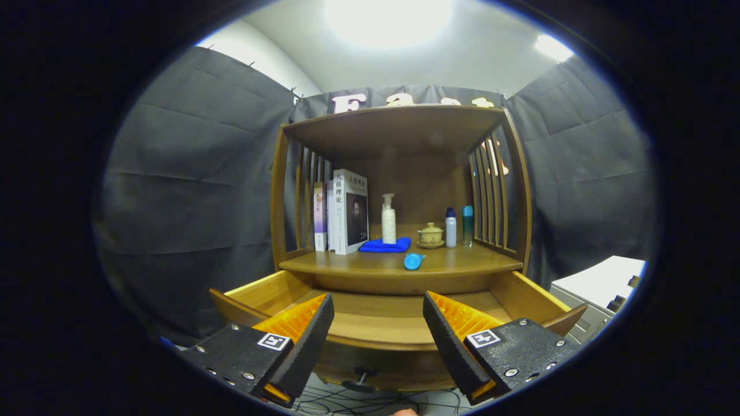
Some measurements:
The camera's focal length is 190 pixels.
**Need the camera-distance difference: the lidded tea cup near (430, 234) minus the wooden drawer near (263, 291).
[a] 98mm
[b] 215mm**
b

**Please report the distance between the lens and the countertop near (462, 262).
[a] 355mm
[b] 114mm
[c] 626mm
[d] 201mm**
a

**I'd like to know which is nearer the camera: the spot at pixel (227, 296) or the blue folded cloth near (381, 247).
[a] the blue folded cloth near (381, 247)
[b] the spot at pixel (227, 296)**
b

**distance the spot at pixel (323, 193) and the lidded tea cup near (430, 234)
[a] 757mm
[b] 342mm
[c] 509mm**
b

